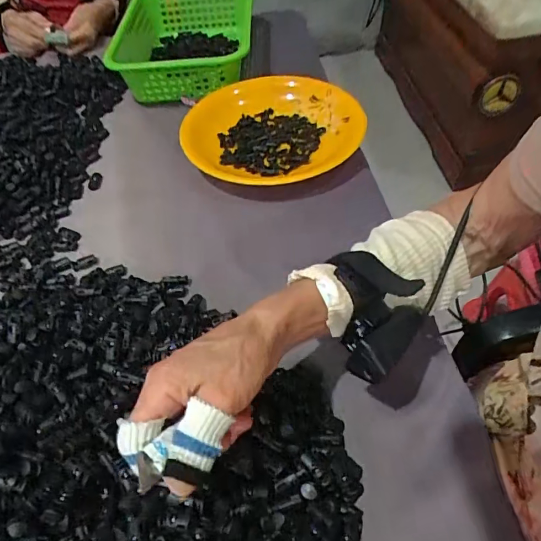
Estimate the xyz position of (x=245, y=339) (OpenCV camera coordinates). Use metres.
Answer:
(-0.016, 0.042, 0.272)

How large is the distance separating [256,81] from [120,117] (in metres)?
0.22

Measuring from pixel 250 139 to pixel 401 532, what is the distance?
1.656 feet

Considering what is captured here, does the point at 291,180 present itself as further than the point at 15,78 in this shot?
No

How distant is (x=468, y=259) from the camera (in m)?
0.37

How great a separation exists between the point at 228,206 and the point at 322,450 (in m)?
0.31

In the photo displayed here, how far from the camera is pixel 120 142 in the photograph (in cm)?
65.7

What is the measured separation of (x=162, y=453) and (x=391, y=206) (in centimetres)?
128.9

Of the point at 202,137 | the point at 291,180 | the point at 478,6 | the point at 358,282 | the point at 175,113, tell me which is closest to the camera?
the point at 358,282

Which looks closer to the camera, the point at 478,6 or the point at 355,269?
the point at 355,269

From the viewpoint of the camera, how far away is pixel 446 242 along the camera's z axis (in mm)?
354

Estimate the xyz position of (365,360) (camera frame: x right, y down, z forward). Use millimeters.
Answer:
(67, 64, 314)

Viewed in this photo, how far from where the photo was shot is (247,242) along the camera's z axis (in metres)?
0.56

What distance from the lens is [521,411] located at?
14.29 inches

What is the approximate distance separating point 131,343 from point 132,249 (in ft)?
0.51

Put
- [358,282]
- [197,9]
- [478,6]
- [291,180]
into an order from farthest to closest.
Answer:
[478,6], [197,9], [291,180], [358,282]

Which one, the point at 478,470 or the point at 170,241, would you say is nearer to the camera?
the point at 478,470

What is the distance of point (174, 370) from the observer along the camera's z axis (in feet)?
0.85

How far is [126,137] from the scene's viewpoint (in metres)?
0.66

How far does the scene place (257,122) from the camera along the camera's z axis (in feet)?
2.15

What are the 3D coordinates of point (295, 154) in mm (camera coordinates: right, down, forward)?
(34, -157, 597)

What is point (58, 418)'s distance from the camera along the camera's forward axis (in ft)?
1.18

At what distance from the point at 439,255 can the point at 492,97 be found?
89.2 centimetres
